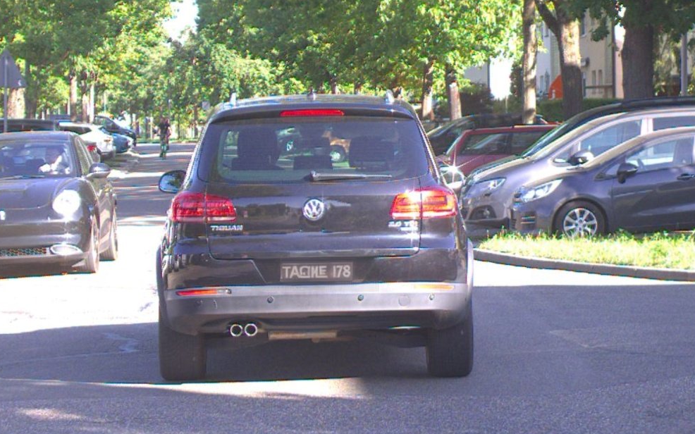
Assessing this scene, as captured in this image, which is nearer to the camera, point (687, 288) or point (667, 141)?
point (687, 288)

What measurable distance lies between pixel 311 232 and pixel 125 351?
3588 millimetres

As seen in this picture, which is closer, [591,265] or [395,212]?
[395,212]

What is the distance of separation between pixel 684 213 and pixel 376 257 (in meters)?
17.9

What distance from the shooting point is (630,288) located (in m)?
22.3

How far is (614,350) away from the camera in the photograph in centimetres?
1574

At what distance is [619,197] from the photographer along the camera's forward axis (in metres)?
30.4

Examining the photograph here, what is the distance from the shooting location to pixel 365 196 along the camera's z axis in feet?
43.0

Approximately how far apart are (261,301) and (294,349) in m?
0.43

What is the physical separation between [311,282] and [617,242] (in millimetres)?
15829

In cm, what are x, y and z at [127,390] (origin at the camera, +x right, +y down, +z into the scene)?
(-125, 97, 1370)

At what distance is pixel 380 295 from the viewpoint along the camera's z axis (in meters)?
13.1

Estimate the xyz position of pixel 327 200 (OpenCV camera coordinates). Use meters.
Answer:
(-0.11, -0.09, 13.09)

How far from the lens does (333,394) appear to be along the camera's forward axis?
13.4m

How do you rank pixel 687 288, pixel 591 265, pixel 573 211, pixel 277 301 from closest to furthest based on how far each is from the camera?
1. pixel 277 301
2. pixel 687 288
3. pixel 591 265
4. pixel 573 211

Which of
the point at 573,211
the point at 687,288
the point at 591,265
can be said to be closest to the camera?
the point at 687,288

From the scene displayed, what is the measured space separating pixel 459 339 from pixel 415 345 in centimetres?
31

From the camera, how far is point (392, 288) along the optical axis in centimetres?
1300

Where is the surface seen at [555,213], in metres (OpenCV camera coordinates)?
(2.63, -0.04, 30.52)

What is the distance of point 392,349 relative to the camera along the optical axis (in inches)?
539

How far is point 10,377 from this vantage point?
48.8 ft

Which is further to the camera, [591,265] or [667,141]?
[667,141]

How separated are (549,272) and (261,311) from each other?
12410mm
